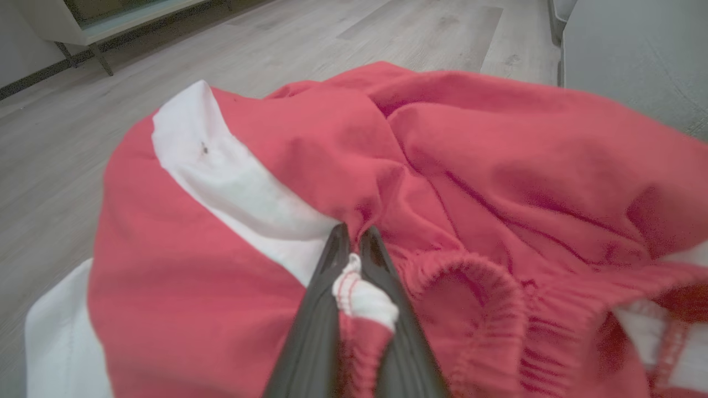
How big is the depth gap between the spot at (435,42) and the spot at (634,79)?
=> Approximately 0.95 m.
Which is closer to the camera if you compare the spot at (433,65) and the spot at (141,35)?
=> The spot at (433,65), it seems.
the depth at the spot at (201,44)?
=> 1.37 m, roughly.
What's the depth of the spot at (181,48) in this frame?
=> I'd say 1.34 m.
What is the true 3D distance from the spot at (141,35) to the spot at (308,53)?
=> About 1.03 m.
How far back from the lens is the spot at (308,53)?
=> Estimated at 1.29 m.
